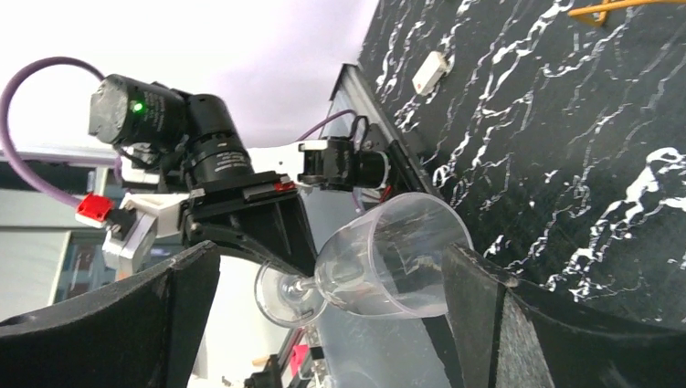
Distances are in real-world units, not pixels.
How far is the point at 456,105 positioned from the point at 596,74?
0.615 feet

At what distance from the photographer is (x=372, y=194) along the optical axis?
28.01 inches

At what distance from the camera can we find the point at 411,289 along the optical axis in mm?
184

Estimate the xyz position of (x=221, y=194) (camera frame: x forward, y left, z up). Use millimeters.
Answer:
(329, 101, -1)

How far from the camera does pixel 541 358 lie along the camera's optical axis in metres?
0.072

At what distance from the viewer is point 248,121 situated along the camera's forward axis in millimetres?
879

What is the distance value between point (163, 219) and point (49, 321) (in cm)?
26.6

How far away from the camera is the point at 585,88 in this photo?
35.8 centimetres

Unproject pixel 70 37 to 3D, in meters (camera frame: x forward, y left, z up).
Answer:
(0.672, 0.459, 0.263)

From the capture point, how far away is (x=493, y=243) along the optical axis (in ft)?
1.472

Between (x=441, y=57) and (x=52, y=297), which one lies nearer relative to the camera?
(x=441, y=57)

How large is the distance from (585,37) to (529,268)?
0.747 feet

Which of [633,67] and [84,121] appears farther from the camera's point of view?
[84,121]

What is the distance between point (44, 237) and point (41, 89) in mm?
2750

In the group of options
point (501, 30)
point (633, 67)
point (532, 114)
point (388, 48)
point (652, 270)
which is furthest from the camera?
point (388, 48)

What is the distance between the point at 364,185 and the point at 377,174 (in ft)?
0.092

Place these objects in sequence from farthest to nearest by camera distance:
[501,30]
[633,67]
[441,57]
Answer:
[441,57] → [501,30] → [633,67]

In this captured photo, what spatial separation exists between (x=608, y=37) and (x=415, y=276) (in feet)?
1.006

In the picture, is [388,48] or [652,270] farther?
[388,48]

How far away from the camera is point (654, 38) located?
12.15 inches

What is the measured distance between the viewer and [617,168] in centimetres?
32.8

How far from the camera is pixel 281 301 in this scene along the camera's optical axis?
1.133 ft

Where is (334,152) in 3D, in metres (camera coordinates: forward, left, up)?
(0.588, 0.012, 0.062)
